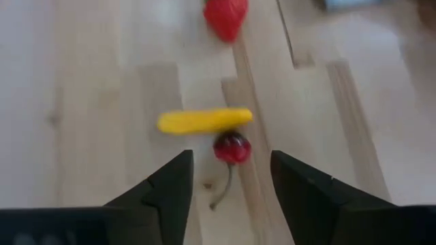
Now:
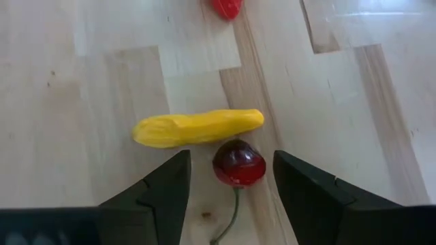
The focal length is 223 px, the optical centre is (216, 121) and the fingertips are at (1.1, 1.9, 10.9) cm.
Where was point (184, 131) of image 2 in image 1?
[193, 123]
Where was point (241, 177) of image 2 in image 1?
[233, 156]
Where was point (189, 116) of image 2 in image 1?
[197, 113]
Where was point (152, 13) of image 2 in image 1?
[173, 38]
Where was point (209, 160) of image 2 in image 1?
[210, 144]
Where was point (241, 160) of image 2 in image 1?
[234, 144]
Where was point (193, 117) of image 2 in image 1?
[200, 113]
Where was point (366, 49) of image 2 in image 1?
[336, 64]
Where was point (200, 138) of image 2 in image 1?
[205, 128]
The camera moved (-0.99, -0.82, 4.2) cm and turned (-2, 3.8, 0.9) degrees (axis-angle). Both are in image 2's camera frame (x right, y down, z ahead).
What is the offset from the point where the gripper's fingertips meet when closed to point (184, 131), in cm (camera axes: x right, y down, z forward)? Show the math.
In image 1: (193, 123)
Lens distortion: small
With the camera's turn undone = (193, 123) rotated by (2, -3.8, -0.9) degrees = (178, 116)
Parallax in y = 116 - 131 = -15 px
Pixels from centre = 116 - 121 = -5 px
Depth = (focal length * move down - pixels from centre * move ahead) / parallax = (223 * (-0.82) - (-5) * 4.2) / (-15) = (-182.86 - (-21)) / (-15) = -161.86 / (-15) = 10.8 cm
Right of the camera = (x - centre x) * depth / focal length = (184 - 216) * 10.8 / 223 = -1.5 cm
Down from the camera = (y - centre y) * depth / focal length = (131 - 121) * 10.8 / 223 = 0.5 cm
Offset = (right, down, depth) - fingertips = (-1.5, 0.5, 10.8) - (1.1, 1.9, 10.9) = (-2.6, -1.4, -0.1) cm
Is that point where the fingertips would close? maybe
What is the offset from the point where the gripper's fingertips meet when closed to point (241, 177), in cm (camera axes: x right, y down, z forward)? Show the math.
In image 1: (233, 156)
Lens distortion: small
With the camera's turn undone = (233, 156) rotated by (2, -3.8, -0.9) degrees = (219, 148)
Parallax in y = 148 - 177 = -29 px
Pixels from centre = 148 - 121 = 27 px
Depth = (focal length * move down - pixels from centre * move ahead) / parallax = (223 * (-0.82) - 27 * 4.2) / (-29) = (-182.86 - 113.4) / (-29) = -296.26 / (-29) = 10.2 cm
Right of the camera = (x - centre x) * depth / focal length = (241 - 216) * 10.2 / 223 = 1.1 cm
Down from the camera = (y - centre y) * depth / focal length = (177 - 121) * 10.2 / 223 = 2.6 cm
Offset = (right, down, depth) - fingertips = (1.1, 2.6, 10.2) - (1.1, 1.9, 10.9) = (0.0, 0.7, -0.7) cm
Is that point where the fingertips would close? yes
